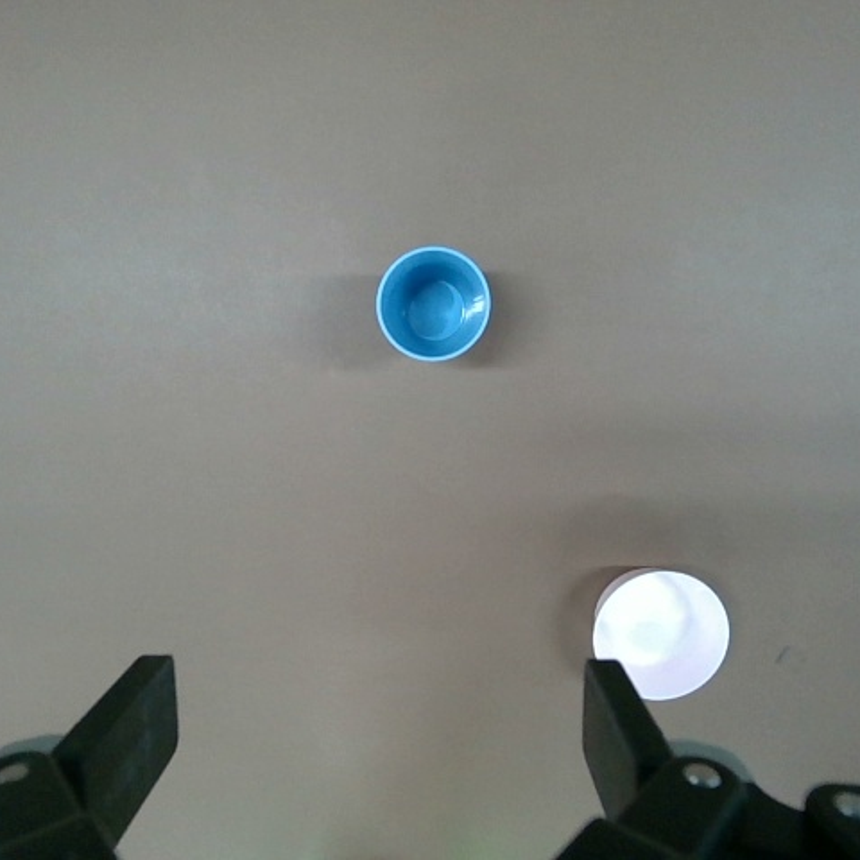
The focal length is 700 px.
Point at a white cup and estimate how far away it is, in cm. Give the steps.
Location: (662, 635)
Endpoints: (609, 584), (711, 674)
Size in the image = √((711 − 609)² + (674 − 584)²) = 136 px
Real size ≈ 12.7 cm
Distance from the camera = focal length × real size / size in the image = 700 × 12.7 / 136 = 65.4 cm
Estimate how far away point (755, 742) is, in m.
0.661
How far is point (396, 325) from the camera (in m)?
0.570
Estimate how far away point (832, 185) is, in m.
0.591
